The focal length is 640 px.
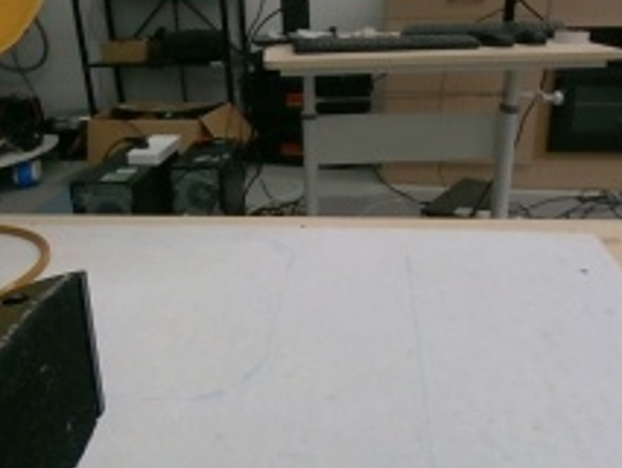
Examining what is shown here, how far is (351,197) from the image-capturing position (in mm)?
2581

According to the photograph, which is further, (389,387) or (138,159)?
(138,159)

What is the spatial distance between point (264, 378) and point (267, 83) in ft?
8.78

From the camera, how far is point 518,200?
251.4 cm

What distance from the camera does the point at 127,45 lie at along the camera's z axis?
3021mm

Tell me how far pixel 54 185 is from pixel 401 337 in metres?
2.75

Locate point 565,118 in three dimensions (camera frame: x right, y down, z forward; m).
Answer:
(1.001, -0.452, 2.518)

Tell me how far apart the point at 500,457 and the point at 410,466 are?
0.110 ft

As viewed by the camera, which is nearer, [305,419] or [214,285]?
[305,419]

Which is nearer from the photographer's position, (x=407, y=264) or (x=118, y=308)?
(x=118, y=308)

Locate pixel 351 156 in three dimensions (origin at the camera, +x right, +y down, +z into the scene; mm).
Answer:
(122, -229, 1911)

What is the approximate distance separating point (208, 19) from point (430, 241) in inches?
119.82

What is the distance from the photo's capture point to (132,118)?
109.25 inches

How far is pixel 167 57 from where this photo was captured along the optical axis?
2985 millimetres

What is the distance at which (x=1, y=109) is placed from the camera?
3028 millimetres

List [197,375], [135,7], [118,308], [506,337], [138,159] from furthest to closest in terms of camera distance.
1. [135,7]
2. [138,159]
3. [118,308]
4. [506,337]
5. [197,375]

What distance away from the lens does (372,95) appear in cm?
268.0

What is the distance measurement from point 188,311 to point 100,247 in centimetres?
12.0

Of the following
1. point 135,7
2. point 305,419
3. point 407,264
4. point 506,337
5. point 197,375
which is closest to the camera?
point 305,419

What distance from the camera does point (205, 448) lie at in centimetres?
23.6

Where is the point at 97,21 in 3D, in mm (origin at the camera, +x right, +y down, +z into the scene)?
(-1072, -1062, 3239)

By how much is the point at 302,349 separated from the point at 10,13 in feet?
0.94

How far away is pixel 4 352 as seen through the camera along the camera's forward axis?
0.225 feet
